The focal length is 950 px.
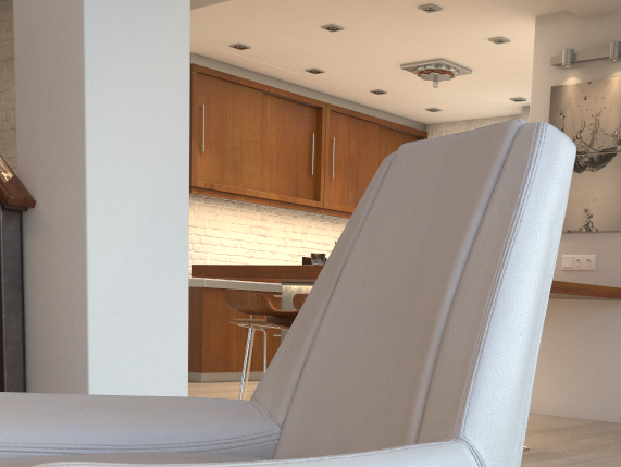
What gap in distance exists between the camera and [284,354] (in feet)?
5.99

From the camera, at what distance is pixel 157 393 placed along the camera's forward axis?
12.0 ft

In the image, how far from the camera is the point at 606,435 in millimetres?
5603

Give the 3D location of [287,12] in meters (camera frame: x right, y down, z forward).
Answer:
(-0.14, -1.55, 7.57)

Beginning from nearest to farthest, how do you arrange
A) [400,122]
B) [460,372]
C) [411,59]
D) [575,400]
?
1. [460,372]
2. [575,400]
3. [411,59]
4. [400,122]

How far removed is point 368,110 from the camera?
10565 mm

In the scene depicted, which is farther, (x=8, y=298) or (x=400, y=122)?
(x=400, y=122)

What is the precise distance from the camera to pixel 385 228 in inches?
68.4

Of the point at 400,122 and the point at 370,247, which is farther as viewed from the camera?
the point at 400,122

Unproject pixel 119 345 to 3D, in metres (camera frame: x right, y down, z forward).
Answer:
(-0.70, 0.41, 3.56)

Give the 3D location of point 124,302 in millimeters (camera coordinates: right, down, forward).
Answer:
(-677, 253, 3590)

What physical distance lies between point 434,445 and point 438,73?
7.68 meters

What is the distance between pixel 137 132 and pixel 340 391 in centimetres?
223

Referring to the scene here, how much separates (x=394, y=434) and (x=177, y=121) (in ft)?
8.32

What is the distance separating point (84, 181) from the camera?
3.52m

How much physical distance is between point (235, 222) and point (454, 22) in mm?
3206

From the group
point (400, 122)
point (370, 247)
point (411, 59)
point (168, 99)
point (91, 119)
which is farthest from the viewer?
point (400, 122)

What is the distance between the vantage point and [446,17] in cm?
741

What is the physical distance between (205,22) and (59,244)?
4.64 m

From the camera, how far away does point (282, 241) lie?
10.2 metres

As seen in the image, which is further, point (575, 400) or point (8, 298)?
point (575, 400)

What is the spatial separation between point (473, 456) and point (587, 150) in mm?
5818

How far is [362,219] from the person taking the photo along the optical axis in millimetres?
1826
